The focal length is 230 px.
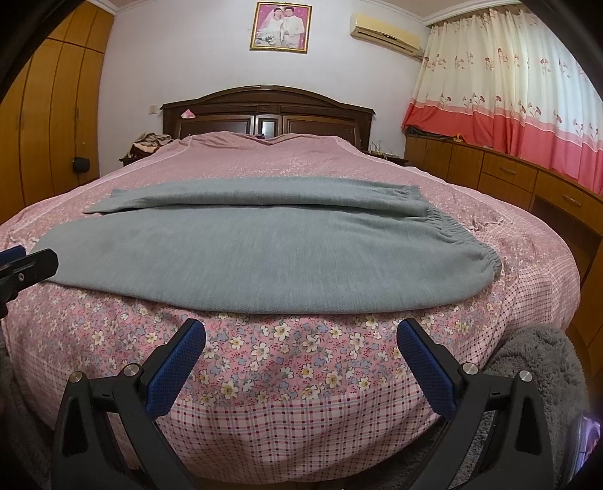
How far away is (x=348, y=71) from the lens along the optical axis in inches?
68.67

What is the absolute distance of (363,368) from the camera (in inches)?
4.70

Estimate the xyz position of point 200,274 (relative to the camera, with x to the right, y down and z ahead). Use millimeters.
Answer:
(-77, 17, 165)

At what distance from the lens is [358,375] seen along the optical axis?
0.116 meters

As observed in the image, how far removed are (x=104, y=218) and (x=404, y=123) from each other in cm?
263.7

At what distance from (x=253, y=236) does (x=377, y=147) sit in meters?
2.391

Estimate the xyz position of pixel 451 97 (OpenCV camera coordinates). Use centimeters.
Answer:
(145.0, -151.5, 152.0)

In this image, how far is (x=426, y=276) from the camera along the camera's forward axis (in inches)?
6.99

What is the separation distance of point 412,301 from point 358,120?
2300mm

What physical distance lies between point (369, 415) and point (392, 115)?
8.646 ft

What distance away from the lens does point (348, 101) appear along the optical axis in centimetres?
191.2

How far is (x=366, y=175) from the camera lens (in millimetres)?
541

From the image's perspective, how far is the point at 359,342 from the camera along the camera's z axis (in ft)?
0.434

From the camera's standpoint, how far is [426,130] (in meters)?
1.810

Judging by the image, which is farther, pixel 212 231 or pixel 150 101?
pixel 150 101

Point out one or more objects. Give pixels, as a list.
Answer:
- grey fluffy rug (534, 362)

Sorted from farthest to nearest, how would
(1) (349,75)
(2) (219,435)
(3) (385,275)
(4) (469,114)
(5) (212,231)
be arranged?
(1) (349,75) → (4) (469,114) → (5) (212,231) → (3) (385,275) → (2) (219,435)

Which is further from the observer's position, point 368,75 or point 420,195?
point 368,75
